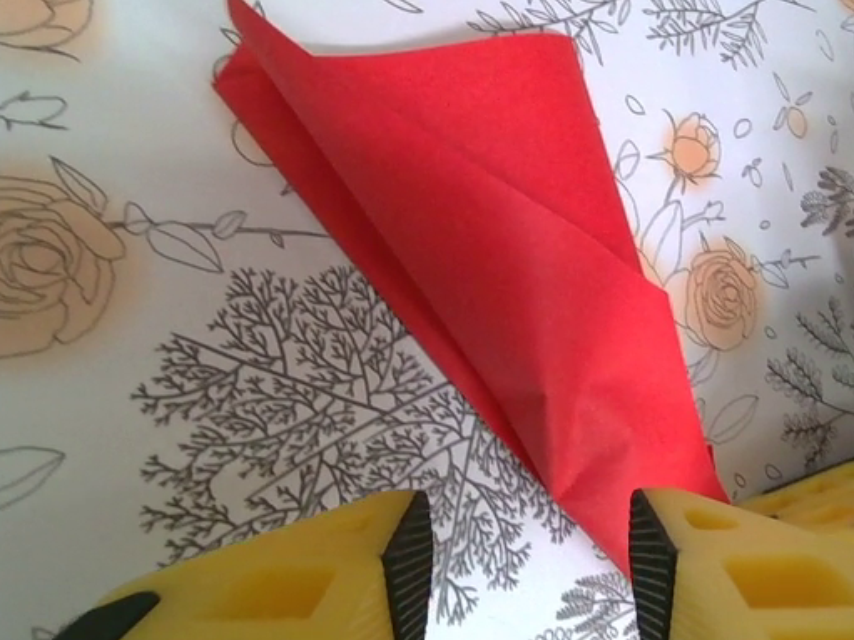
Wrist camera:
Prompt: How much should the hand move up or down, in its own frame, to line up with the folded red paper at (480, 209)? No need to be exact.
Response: Up: 3 centimetres.

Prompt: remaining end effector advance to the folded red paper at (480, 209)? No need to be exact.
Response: 4 centimetres.

